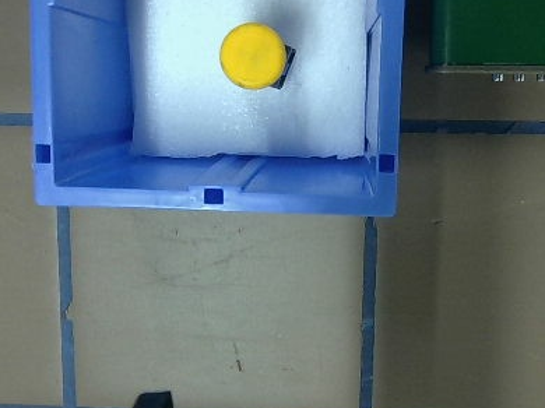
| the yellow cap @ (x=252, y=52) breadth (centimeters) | 3.7 |
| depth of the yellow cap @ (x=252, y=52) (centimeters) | 37.6 |
